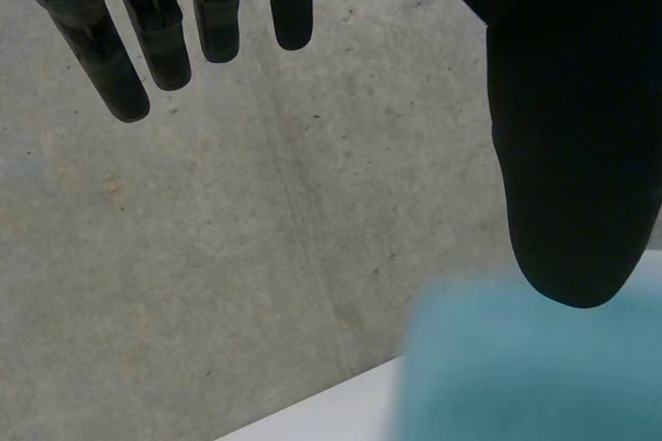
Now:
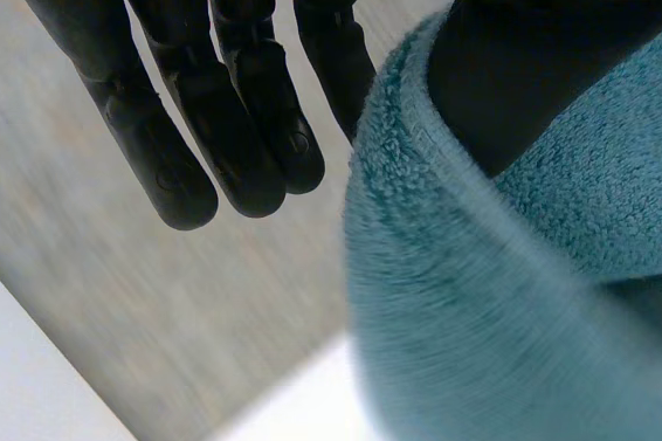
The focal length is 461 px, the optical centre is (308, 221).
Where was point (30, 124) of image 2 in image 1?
out of view
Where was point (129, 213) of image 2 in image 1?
[28, 302]
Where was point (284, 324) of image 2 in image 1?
[132, 434]
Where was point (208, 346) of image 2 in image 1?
[57, 437]
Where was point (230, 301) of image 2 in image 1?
[92, 402]
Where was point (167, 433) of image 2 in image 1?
out of view
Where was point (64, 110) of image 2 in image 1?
[3, 197]
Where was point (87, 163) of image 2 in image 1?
[6, 248]
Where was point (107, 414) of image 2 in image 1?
out of view
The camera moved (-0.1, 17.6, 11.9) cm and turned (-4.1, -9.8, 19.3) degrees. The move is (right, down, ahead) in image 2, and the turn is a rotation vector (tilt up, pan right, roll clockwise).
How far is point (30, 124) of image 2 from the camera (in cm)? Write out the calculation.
Match in image 1: out of view, so can't triangulate
Depth by eye ≈ 55.0 cm
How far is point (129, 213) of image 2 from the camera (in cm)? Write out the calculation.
Match in image 1: (28, 302)
Lens distortion: small
Without the rotation = (28, 302) rotated by (4.1, 9.8, -19.3) degrees = (161, 331)
Parallax in y = 331 − 213 = 118 px
Pixels from centre = 331 − 221 = 110 px
Depth = (focal length × move down − pixels from centre × move ahead) / parallax = (461 × 17.6 − 110 × 11.9) / 118 = (8113.6 − 1309) / 118 = 6804.6 / 118 = 57.7 cm
